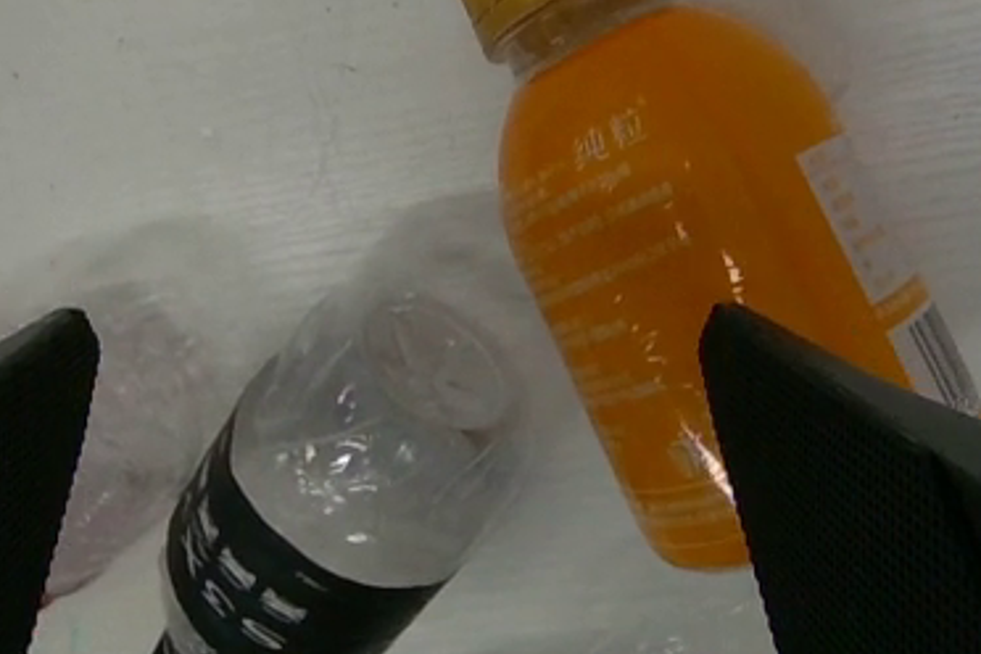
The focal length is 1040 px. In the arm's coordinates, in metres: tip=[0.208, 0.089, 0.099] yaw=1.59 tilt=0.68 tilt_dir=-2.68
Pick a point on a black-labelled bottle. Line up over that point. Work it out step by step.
Black-labelled bottle: at (323, 547)
Going straight down, the gripper lands at: (486, 211)
Error right in the picture: about -0.027 m
Error up in the picture: about -0.067 m
Picture right, in the arm's axes = (cos(yaw), sin(yaw)) = (cos(1.59), sin(1.59)) = (-0.019, 1.000)
Picture up, in the arm's axes = (-sin(yaw), cos(yaw)) = (-1.000, -0.019)
Move = error right * picture right + error up * picture up = -0.027 * (-0.019, 1.000) + (-0.067) * (-1.000, -0.019) = (0.068, -0.026) m
New position = tip + move = (0.208, 0.089) + (0.068, -0.026) = (0.276, 0.063) m
Distance to move = sqrt(0.068^2 + (-0.026)^2) = 0.073 m
Lined up already (within 0.02 m)? 0.073 >= 0.02, so no
